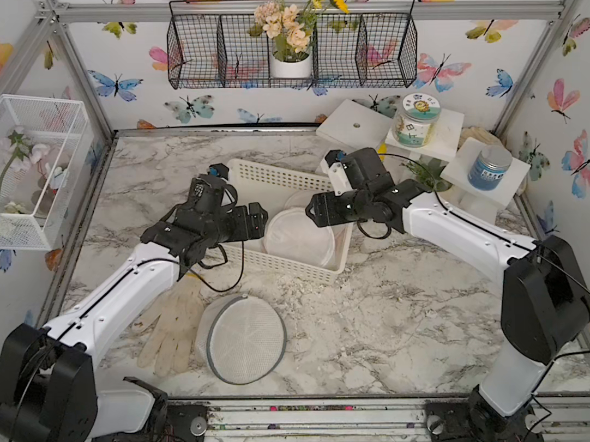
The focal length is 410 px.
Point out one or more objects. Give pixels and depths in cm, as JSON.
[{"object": "white mesh laundry bag", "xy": [247, 339], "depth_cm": 80.8}, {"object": "green lidded glass jar", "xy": [415, 123], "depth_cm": 84.1}, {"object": "white pot with flowers", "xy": [290, 27], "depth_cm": 82.4}, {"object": "blue granule jar", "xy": [487, 170], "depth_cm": 85.9}, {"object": "pink artificial rose", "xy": [18, 150], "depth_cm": 75.8}]
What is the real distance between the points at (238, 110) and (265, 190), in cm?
29.9
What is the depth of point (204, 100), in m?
1.20
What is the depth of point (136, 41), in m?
1.03
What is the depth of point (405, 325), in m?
0.88
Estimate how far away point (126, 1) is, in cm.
96.1
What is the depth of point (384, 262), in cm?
97.5
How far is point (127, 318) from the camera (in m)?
0.50
